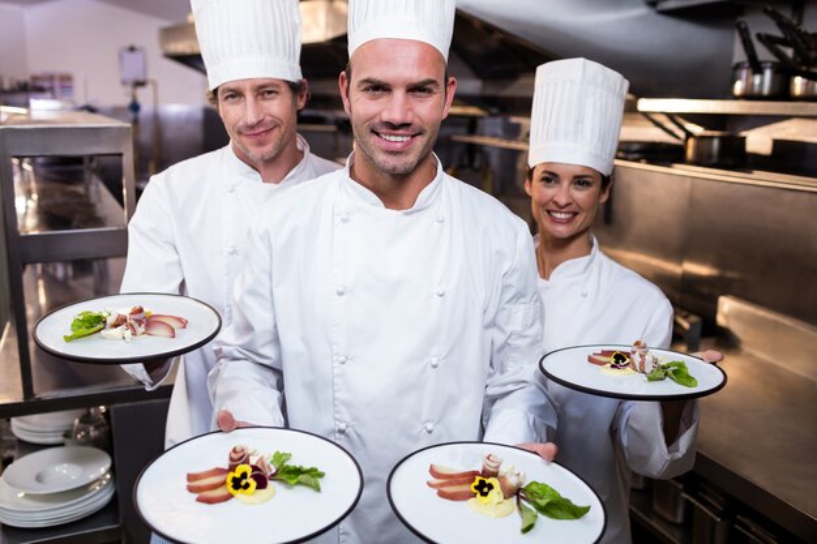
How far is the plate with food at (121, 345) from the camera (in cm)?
153.9
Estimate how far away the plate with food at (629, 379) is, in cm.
148.8
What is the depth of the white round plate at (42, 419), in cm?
253.5
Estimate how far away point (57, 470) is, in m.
2.320
